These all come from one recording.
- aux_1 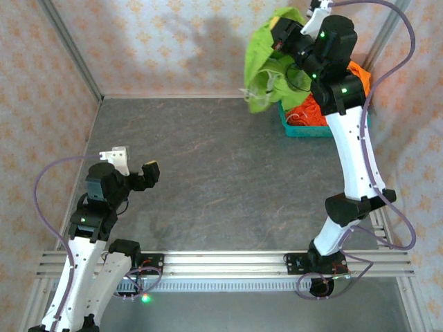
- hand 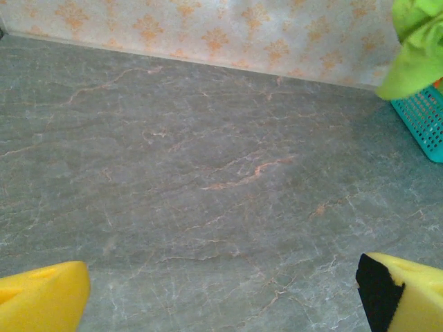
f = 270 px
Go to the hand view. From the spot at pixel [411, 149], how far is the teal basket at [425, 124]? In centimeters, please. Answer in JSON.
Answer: {"result_cm": 5.5}
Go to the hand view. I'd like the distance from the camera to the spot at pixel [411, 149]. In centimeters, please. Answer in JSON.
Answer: {"result_cm": 56.8}
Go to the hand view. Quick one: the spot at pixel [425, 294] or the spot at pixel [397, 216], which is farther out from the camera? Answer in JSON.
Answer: {"result": "spot at pixel [397, 216]"}
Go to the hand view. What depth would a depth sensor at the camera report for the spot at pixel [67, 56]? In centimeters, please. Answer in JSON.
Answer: {"result_cm": 50.1}
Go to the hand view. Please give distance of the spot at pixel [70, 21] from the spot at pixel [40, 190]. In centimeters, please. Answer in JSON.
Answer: {"result_cm": 37.3}
